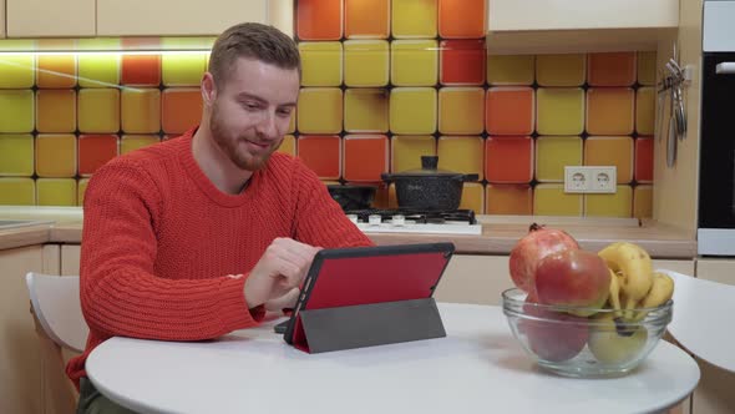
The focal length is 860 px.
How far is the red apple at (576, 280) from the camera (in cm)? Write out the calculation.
Opposite edges: (533, 279), (611, 279)
Physical size: about 9.1 cm
Apparent size = 611 - 533 = 78 px
Depth = focal length * physical size / apparent size = 860 * 9.1 / 78 = 100.3 cm
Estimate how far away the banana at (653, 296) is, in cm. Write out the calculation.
Opposite edges: (662, 271), (641, 316)
Physical size: about 6.1 cm
Apparent size = sqrt((662 - 641)^2 + (316 - 271)^2) = 50 px
Depth = focal length * physical size / apparent size = 860 * 6.1 / 50 = 104.9 cm
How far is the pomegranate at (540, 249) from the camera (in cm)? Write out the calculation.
Opposite edges: (512, 281), (569, 233)
Physical size: about 9.6 cm
Apparent size = sqrt((569 - 512)^2 + (281 - 233)^2) = 75 px
Depth = focal length * physical size / apparent size = 860 * 9.6 / 75 = 110.1 cm
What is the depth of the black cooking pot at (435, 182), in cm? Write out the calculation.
Opposite edges: (381, 178), (478, 178)
Physical size: about 30.0 cm
Apparent size = 478 - 381 = 97 px
Depth = focal length * physical size / apparent size = 860 * 30.0 / 97 = 266.0 cm
